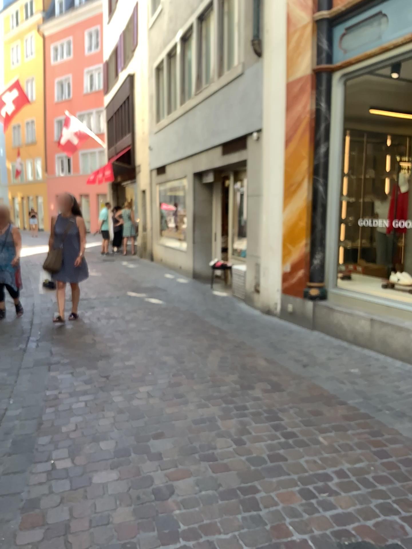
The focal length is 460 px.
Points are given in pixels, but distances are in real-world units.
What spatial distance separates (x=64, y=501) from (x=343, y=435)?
169cm

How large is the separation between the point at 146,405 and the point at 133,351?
4.37 ft

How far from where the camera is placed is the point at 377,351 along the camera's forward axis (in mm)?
4656

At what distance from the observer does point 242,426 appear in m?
2.97

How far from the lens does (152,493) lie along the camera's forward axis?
2.27 metres

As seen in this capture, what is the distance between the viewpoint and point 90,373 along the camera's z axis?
156 inches

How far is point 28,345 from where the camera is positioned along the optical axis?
4.86m

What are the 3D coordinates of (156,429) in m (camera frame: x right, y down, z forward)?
(-0.32, 1.00, 2.94)

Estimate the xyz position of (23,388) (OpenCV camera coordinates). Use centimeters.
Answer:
(-147, 92, 369)

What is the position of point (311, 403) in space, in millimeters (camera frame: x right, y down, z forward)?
(768, 960, 3393)

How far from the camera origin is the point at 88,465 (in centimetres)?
253

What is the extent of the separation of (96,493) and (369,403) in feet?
6.84

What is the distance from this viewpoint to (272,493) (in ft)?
7.44

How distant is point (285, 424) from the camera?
3.02 metres

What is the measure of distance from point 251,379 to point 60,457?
1.73 metres

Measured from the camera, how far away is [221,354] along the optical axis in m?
4.57

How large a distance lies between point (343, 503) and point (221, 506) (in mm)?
585
